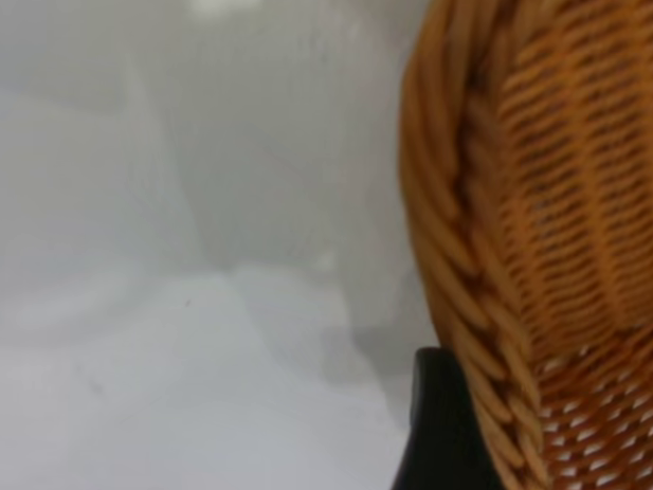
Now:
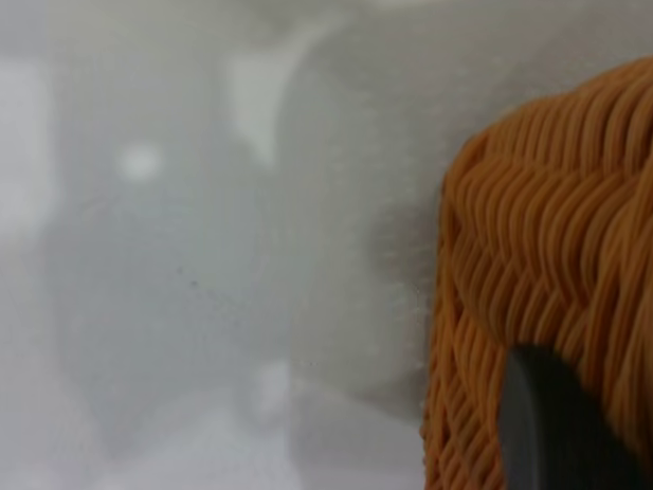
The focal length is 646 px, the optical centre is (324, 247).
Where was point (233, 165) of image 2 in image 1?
out of view
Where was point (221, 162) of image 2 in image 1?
out of view
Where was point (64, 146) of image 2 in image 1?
out of view
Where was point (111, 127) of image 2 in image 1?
out of view
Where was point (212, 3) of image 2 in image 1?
out of view
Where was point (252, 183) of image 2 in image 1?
out of view
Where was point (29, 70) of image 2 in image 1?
out of view
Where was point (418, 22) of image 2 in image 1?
out of view
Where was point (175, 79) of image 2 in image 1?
out of view
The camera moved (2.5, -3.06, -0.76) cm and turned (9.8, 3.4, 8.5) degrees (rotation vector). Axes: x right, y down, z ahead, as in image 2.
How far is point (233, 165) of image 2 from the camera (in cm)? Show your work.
Match in image 1: out of view, so can't triangulate
Depth by eye ≈ 19.7 cm
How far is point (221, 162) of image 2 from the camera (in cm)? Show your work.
Match in image 1: out of view, so can't triangulate
Depth by eye ≈ 19.5 cm
